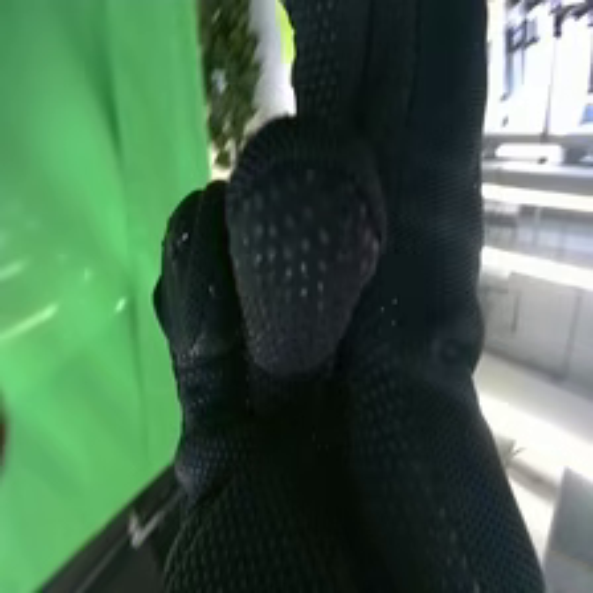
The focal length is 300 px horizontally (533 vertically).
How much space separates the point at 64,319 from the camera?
0.945 metres

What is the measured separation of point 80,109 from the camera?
897 millimetres

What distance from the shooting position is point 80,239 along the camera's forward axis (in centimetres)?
94.2

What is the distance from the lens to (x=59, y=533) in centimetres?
103.6

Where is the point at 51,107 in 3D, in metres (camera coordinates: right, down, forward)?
(-0.703, -0.299, 0.841)

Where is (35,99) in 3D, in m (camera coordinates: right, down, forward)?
(-0.723, -0.301, 0.813)

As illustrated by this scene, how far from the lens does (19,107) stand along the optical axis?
79.0 cm

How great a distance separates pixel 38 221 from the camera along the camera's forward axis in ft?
2.805

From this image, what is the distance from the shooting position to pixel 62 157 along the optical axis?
875 mm

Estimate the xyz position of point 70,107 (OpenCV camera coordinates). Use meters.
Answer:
(-0.678, -0.311, 0.876)

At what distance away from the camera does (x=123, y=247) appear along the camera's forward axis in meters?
1.041

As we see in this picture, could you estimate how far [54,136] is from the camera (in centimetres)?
85.5
